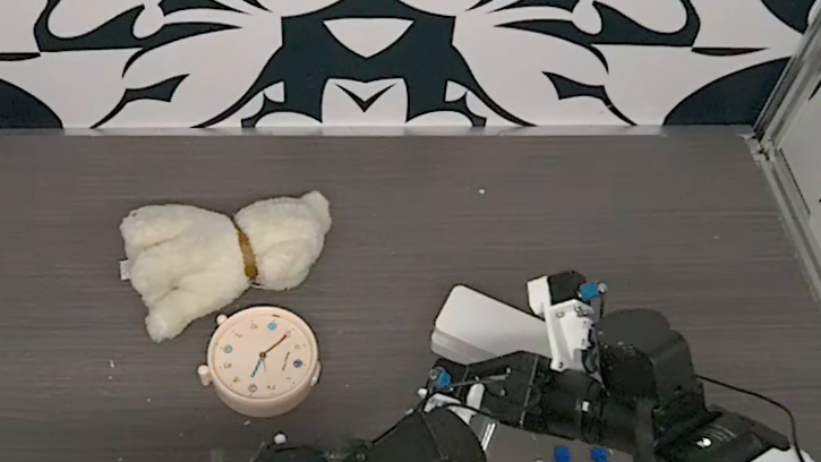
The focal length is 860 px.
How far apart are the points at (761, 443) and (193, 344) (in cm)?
60.8
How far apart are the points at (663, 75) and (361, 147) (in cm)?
43.4
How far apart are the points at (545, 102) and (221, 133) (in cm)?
47.4
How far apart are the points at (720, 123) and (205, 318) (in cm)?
80.4
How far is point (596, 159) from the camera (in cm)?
123.7
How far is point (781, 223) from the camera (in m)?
1.145
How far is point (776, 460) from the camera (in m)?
0.594
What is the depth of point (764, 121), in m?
1.259
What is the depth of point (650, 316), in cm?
66.8
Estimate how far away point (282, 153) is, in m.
1.231
